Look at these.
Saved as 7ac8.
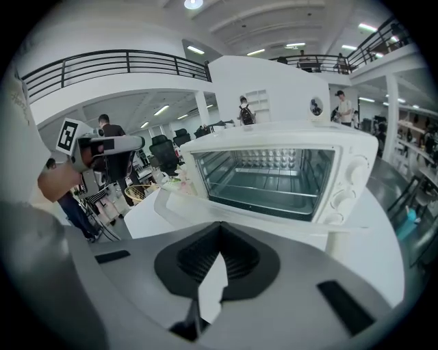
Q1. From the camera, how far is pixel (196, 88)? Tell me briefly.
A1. That's 2.84 m.

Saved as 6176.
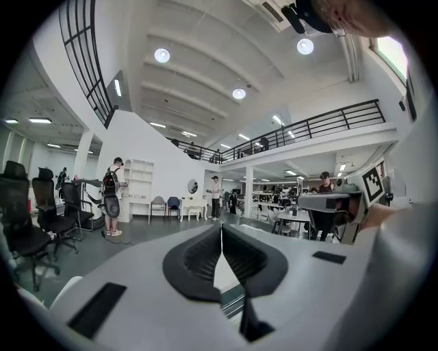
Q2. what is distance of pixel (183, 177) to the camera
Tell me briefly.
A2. About 3.79 m from the camera.

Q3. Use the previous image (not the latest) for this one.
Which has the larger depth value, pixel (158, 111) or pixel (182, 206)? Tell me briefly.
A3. That would be pixel (158, 111).

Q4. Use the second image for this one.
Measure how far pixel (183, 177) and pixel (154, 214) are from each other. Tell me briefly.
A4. Somewhere around 1.68 m.

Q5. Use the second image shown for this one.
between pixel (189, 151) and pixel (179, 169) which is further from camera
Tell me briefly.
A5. That would be pixel (189, 151).

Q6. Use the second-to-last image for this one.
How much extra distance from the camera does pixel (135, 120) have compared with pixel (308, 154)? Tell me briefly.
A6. The gap is 3.52 m.

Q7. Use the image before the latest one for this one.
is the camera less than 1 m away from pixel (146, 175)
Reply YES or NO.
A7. NO

